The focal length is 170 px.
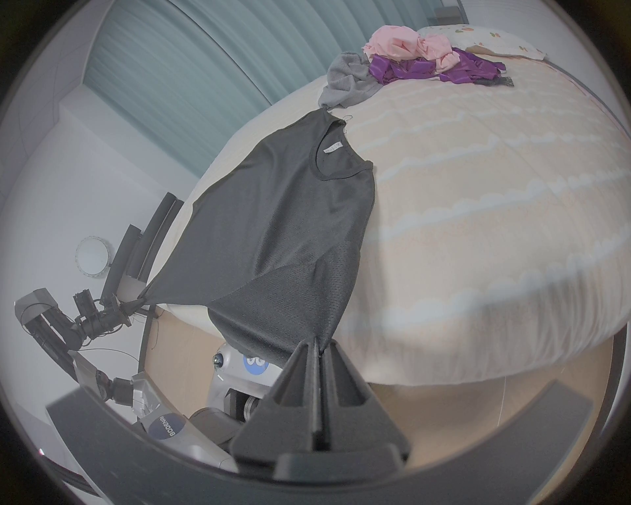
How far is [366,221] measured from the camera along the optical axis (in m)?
0.161

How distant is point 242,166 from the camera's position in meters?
0.437

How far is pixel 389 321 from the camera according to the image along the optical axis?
0.118m

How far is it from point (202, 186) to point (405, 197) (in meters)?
0.990

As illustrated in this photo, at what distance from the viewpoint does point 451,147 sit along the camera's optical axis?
0.146 meters

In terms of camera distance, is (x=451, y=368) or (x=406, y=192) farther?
(x=406, y=192)

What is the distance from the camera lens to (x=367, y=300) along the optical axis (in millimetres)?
135

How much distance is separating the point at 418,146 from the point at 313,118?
29.0 cm

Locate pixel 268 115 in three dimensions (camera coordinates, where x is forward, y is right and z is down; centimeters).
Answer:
(80.7, -27.2, -78.8)

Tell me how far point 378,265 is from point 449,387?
110mm

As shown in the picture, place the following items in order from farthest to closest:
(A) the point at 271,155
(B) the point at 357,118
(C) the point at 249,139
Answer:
1. (C) the point at 249,139
2. (A) the point at 271,155
3. (B) the point at 357,118

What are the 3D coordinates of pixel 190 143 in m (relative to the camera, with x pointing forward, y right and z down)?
(1.648, -1.619, -1.397)

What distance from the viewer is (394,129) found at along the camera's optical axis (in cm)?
20.6

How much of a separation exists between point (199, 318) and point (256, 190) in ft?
0.865

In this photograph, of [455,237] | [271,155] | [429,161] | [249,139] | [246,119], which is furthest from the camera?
[246,119]

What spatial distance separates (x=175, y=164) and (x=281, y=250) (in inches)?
114.46

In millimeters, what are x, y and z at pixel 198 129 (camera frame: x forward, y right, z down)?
(1481, -1377, -1441)

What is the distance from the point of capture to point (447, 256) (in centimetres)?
11.3

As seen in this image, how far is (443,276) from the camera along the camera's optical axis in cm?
10.9

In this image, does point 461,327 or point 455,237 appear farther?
point 455,237

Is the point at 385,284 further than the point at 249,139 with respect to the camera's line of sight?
No

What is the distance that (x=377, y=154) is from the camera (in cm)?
20.1

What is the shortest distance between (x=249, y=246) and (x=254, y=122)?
1.200m
